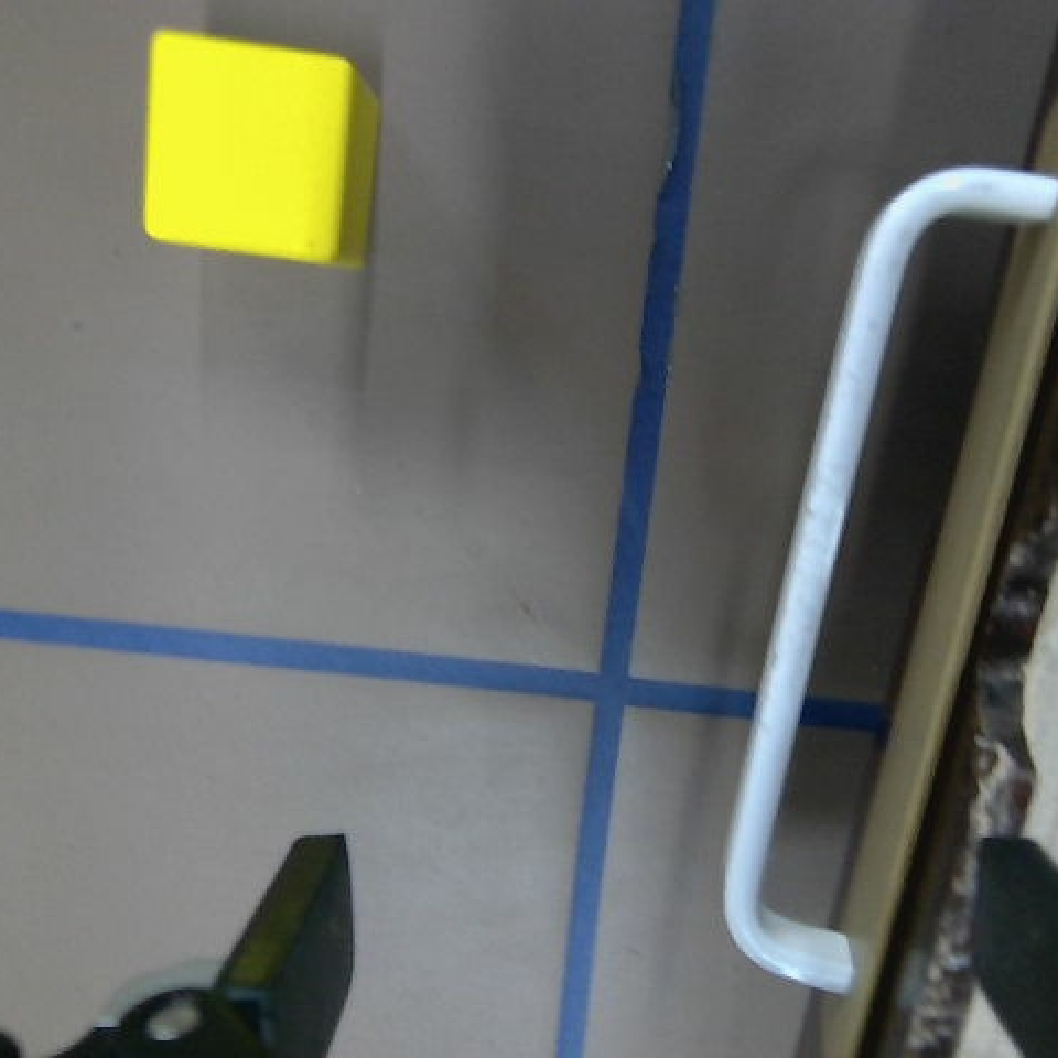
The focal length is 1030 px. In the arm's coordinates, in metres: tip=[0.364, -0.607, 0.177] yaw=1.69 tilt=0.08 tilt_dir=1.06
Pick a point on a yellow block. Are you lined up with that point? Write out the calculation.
Yellow block: pixel (258, 166)
Spot straight below the gripper: (580, 508)
Gap right in the image ≈ -0.080 m
Gap up in the image ≈ 0.100 m
Image right, in the arm's axes = (cos(yaw), sin(yaw)) = (cos(1.69), sin(1.69)) = (-0.119, 0.993)
Image up, in the arm's axes = (-sin(yaw), cos(yaw)) = (-0.993, -0.119)
Move = gap right × image right + gap up × image up = -0.080 × (-0.119, 0.993) + 0.100 × (-0.993, -0.119) = (-0.090, -0.091) m
Target = tip + move = (0.364, -0.607) + (-0.090, -0.091) = (0.274, -0.698) m
Distance to move = √((-0.090)² + (-0.091)²) = 0.128 m
Lined up (within 0.02 m)? 0.128 ≥ 0.02, so no
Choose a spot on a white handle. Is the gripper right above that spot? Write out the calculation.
White handle: pixel (803, 953)
Spot straight below the gripper: (580, 508)
Gap right in the image ≈ 0.040 m
Gap up in the image ≈ -0.067 m
Image right, in the arm's axes = (cos(yaw), sin(yaw)) = (cos(1.69), sin(1.69)) = (-0.119, 0.993)
Image up, in the arm's axes = (-sin(yaw), cos(yaw)) = (-0.993, -0.119)
Move = gap right × image right + gap up × image up = 0.040 × (-0.119, 0.993) + (-0.067) × (-0.993, -0.119) = (0.062, 0.048) m
Target = tip + move = (0.364, -0.607) + (0.062, 0.048) = (0.426, -0.559) m
Distance to move = √(0.062² + 0.048²) = 0.078 m
Lined up (within 0.02 m)? 0.078 ≥ 0.02, so no
